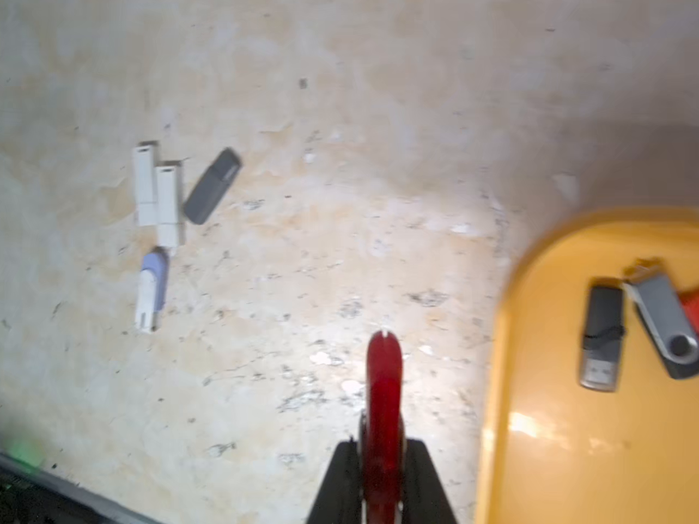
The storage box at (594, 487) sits 21 centimeters from the camera.
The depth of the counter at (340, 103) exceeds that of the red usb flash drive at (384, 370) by 16 centimeters.
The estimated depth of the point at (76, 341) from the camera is 32 centimeters.
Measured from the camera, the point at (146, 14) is 27 centimeters away.
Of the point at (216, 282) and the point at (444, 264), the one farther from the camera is the point at (216, 282).
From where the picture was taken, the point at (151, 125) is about 28 centimeters away.
